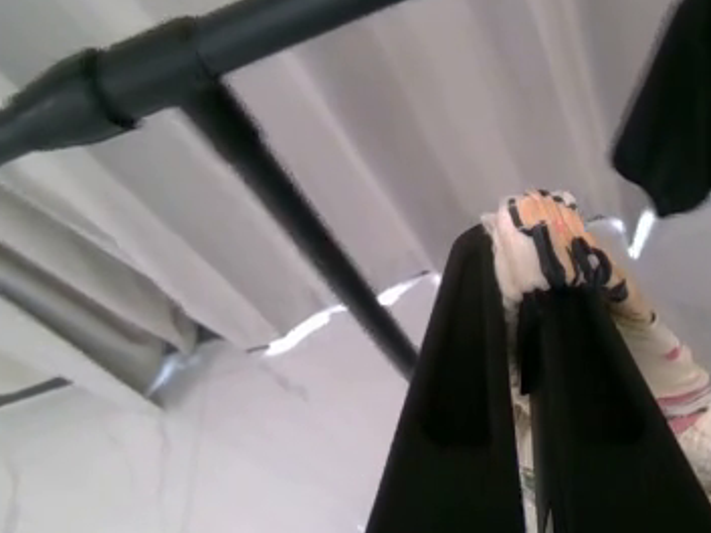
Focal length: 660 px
nearer to lens (the surface at (176, 174) / the surface at (180, 418)) ... the surface at (176, 174)
3D distance between the surface at (176, 174) and the surface at (703, 352) ... 1.06 metres
depth of the surface at (390, 196) ... 1.29 metres
the surface at (186, 398) to the surface at (429, 271) straight line ... 0.71 metres
nearest pick (the surface at (186, 398), the surface at (237, 265)) ... the surface at (237, 265)
